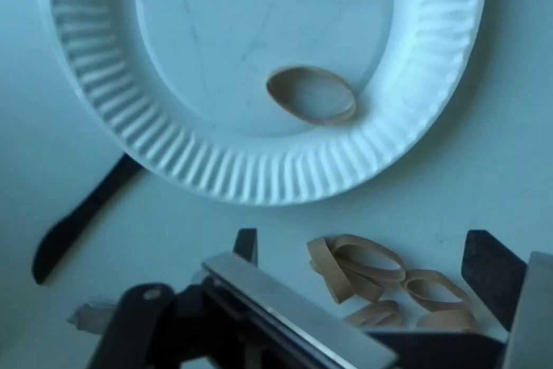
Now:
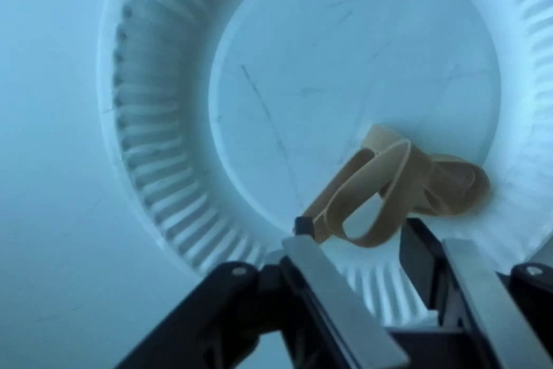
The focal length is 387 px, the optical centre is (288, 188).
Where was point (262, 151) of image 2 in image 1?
[181, 41]
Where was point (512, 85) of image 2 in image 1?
[398, 19]
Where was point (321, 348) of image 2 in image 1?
on the gripper
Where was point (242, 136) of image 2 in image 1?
[164, 25]
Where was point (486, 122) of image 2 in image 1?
[373, 49]
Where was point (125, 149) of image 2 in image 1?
[59, 16]
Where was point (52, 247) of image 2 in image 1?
[3, 94]
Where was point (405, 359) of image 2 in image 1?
on the gripper
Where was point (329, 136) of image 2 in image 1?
[238, 38]
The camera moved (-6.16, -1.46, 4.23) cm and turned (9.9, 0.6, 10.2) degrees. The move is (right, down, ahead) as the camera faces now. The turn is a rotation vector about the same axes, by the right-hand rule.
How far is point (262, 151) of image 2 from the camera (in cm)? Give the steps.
In image 1: (181, 41)
Lens distortion: small
Corrected for the turn = (181, 41) rotated by (-9.9, -0.6, -10.2) degrees = (164, 133)
Parallax in x = 164 − 262 = -98 px
Pixels from centre = 164 − 288 = -124 px
Depth = (focal length × move right − pixels from centre × move ahead) / parallax = (387 × (-6.16) − (-124) × 4.23) / (-98) = (-2383.92 − (-524.52)) / (-98) = -1859.4 / (-98) = 19.0 cm
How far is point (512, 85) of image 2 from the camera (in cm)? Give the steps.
In image 1: (398, 19)
Lens distortion: small
Corrected for the turn = (398, 19) rotated by (-9.9, -0.6, -10.2) degrees = (363, 79)
Parallax in x = 363 − 512 = -149 px
Pixels from centre = 363 − 288 = 75 px
Depth = (focal length × move right − pixels from centre × move ahead) / parallax = (387 × (-6.16) − 75 × 4.23) / (-149) = (-2383.92 − 317.25) / (-149) = -2701.17 / (-149) = 18.1 cm
